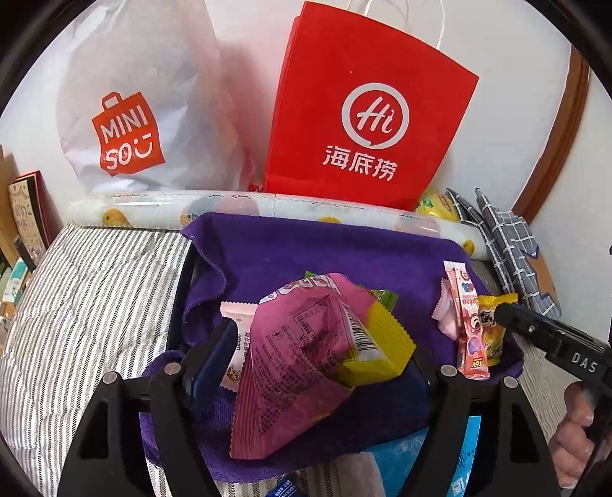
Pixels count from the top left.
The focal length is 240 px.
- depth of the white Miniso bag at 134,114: 15.1 centimetres
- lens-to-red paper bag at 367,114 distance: 22.8 centimetres
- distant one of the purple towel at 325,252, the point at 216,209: the purple towel at 325,252
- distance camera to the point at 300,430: 9.0 centimetres
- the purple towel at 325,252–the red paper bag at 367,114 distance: 16.8 centimetres
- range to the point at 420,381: 7.0 centimetres
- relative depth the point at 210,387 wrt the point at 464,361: -9.5 centimetres
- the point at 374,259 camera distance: 27.0 centimetres
